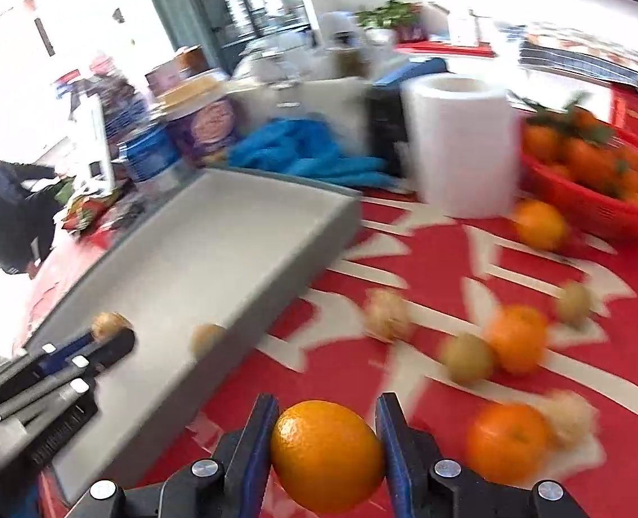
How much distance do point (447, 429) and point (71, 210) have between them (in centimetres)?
57.8

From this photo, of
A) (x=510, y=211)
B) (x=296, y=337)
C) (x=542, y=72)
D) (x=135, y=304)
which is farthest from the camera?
(x=542, y=72)

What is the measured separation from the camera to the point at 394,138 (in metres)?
0.278

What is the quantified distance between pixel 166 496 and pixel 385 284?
0.185m

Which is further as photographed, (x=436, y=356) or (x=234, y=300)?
(x=234, y=300)

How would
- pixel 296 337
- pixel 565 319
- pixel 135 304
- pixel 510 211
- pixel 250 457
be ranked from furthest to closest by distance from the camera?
pixel 135 304 → pixel 510 211 → pixel 296 337 → pixel 565 319 → pixel 250 457

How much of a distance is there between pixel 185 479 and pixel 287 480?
31 millimetres

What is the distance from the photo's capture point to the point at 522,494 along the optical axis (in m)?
0.058

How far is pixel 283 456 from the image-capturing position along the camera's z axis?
0.275 ft

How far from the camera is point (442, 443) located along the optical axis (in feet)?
0.454

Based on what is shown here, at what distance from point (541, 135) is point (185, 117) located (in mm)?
324

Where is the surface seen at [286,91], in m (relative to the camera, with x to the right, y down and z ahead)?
(-0.031, -0.160, 0.300)

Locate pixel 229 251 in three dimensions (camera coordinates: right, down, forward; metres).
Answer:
(-0.076, -0.008, 0.288)

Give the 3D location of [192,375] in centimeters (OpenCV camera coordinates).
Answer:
(-6.9, 6.1, 17.0)

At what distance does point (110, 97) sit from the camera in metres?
0.395

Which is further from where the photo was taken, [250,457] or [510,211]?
[510,211]

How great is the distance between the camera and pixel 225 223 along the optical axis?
32.1 cm

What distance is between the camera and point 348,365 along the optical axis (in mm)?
184

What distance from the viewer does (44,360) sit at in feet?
0.522

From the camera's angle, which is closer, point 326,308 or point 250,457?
point 250,457

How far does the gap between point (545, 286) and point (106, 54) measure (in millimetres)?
577

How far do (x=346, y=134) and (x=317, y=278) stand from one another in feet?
0.478

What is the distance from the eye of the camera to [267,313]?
0.676 ft
